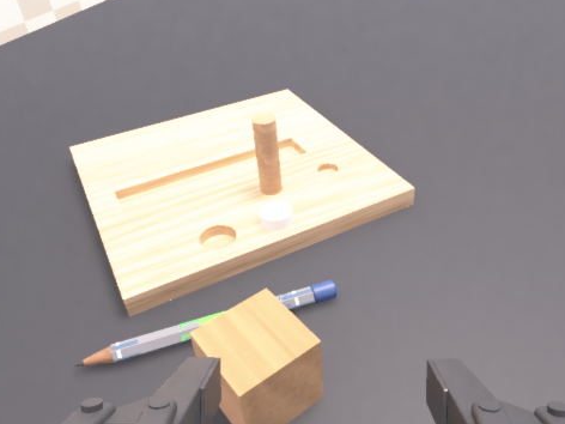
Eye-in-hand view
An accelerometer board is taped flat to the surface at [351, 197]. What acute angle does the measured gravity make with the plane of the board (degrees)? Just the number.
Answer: 90
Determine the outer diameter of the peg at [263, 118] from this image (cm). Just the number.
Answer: 1.4
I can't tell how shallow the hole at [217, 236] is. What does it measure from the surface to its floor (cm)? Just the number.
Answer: 0.7
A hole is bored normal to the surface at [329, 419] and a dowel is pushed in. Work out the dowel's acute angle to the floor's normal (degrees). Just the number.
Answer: 0
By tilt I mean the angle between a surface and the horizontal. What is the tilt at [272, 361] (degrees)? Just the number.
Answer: 0
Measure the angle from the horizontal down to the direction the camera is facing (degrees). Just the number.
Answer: 37
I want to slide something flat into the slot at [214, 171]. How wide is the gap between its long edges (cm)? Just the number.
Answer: 2.5
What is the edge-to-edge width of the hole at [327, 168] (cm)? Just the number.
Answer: 1.4
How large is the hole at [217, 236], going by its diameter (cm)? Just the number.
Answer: 2.1
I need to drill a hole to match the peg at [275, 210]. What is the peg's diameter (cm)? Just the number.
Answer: 1.8
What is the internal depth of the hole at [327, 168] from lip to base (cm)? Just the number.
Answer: 0.5
